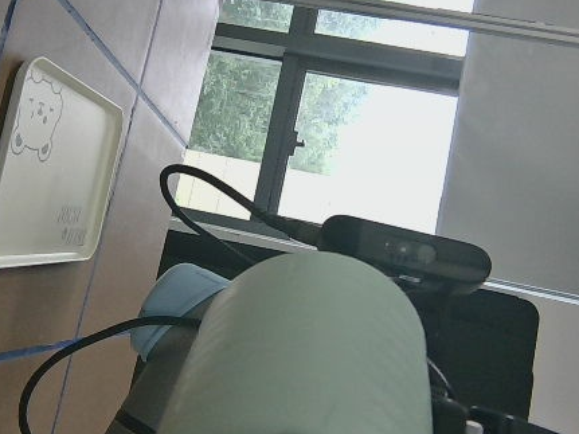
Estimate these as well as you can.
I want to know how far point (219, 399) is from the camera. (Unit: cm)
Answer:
Around 13.4 cm
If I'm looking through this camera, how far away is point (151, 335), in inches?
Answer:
Around 16.9 in
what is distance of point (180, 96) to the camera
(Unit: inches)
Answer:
Around 48.3 in
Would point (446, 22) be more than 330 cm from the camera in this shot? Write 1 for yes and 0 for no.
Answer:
0
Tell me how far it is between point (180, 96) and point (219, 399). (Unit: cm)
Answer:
Around 114.5 cm
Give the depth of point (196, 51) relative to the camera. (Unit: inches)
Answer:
Around 50.4 in
